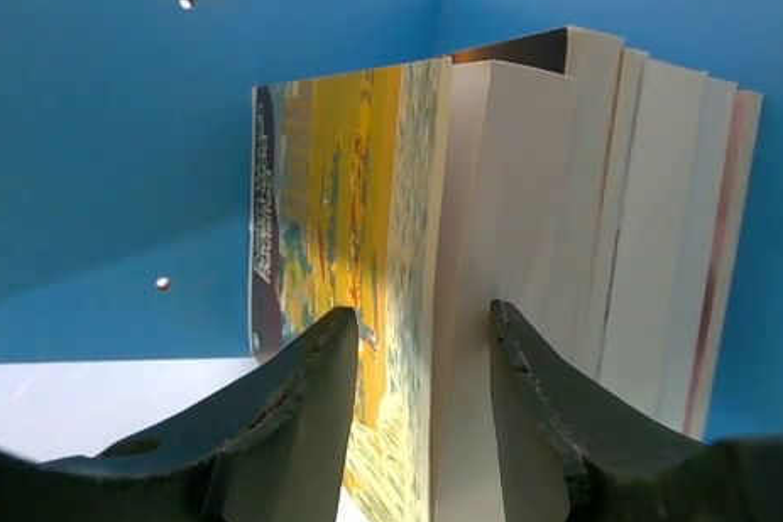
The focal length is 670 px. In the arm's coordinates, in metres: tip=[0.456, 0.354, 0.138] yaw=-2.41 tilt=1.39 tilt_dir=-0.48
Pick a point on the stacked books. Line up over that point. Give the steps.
Stacked books: pixel (577, 264)
Spot straight below the gripper: (605, 335)
Gap right in the picture ≈ 0.013 m (as if seen from straight overhead; perspective puts the point's pixel left of the landing spot)
Gap up in the picture ≈ 0.014 m
Picture right, in the arm's axes = (cos(yaw), sin(yaw)) = (cos(-2.41), sin(-2.41)) = (-0.744, -0.668)
Picture up, in the arm's axes = (-sin(yaw), cos(yaw)) = (0.668, -0.744)
Move = gap right * picture right + gap up * picture up = 0.013 * (-0.744, -0.668) + 0.014 * (0.668, -0.744) = (0.000, -0.019) m
Target = tip + move = (0.456, 0.354) + (0.000, -0.019) = (0.456, 0.335) m
Length of the move = sqrt(0.000^2 + (-0.019)^2) = 0.019 m
Lined up to begin with (within 0.02 m)? 0.019 < 0.02, so yes
